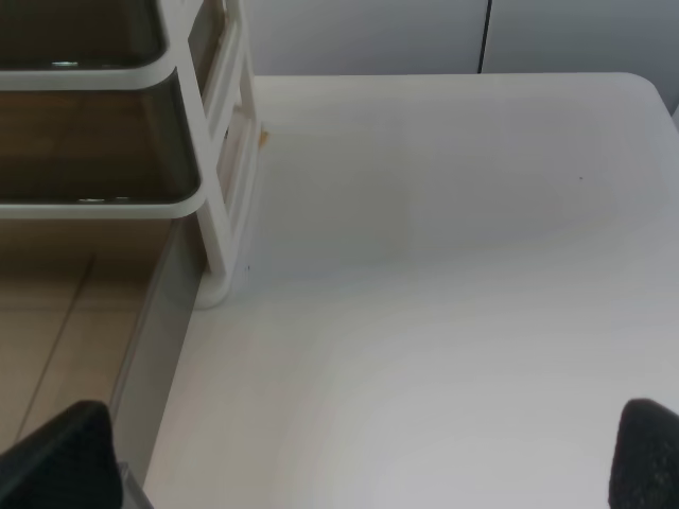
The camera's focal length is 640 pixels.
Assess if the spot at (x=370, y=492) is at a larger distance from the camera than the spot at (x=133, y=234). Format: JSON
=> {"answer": false}
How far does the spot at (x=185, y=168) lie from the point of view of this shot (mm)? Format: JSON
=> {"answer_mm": 378}
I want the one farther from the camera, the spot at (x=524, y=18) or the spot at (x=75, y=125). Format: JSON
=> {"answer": "spot at (x=524, y=18)"}
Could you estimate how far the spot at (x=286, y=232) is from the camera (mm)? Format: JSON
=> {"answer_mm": 511}
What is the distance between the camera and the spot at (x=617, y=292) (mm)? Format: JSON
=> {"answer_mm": 474}
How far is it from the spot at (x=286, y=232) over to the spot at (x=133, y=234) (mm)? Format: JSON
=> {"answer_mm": 117}
